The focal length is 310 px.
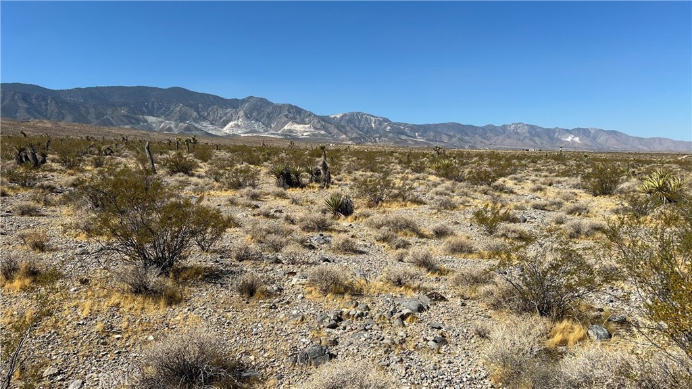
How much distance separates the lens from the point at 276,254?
8711 mm

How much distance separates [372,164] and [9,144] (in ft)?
128

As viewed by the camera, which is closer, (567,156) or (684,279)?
(684,279)

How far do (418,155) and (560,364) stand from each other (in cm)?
4347

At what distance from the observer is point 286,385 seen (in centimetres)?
414

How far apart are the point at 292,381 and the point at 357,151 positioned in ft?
156

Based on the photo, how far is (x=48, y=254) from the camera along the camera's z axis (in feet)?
24.7

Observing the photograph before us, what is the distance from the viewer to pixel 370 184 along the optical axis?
16.4 m

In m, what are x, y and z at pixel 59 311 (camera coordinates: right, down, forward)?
(-4.96, 2.03, 5.32)

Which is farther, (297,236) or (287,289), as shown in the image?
(297,236)

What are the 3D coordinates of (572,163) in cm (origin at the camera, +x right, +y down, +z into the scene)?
(2725, -375, 3703)

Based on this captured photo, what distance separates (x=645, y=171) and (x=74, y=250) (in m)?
38.4

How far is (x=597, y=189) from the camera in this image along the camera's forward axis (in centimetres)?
1734

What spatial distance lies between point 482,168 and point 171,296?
29643 mm

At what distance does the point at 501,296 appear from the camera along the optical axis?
602 cm

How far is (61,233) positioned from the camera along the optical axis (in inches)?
363

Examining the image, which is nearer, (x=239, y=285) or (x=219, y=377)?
(x=219, y=377)

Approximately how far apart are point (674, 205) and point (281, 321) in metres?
14.4

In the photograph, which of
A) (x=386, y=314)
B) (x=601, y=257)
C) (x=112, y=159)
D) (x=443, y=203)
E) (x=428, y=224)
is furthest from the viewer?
(x=112, y=159)

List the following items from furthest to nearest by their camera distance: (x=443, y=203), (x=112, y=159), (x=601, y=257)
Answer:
1. (x=112, y=159)
2. (x=443, y=203)
3. (x=601, y=257)

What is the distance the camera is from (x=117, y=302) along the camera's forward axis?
5719 mm

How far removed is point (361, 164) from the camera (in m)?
32.1

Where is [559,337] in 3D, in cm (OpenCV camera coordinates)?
(335, 223, 481)
